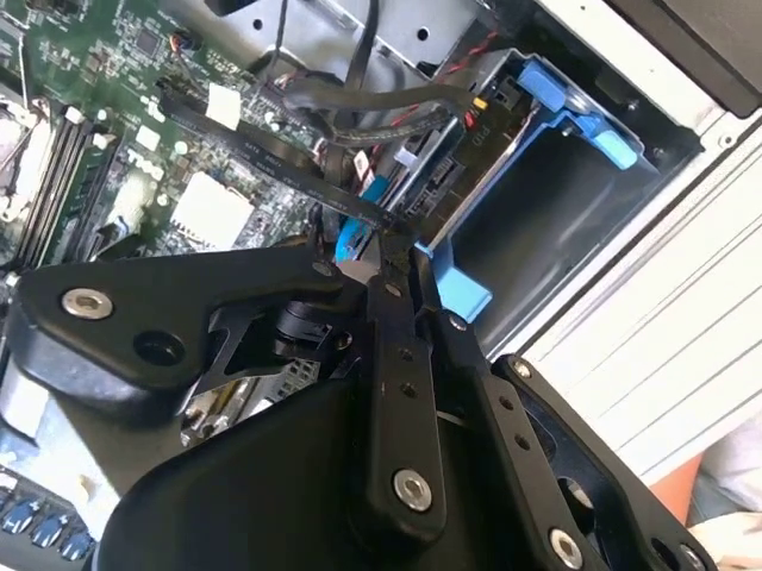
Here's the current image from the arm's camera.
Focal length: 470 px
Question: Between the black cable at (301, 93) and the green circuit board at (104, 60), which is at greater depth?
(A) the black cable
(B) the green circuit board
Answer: B

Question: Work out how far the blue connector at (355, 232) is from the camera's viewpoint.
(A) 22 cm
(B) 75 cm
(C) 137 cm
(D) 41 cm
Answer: A

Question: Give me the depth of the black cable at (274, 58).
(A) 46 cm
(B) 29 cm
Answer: B

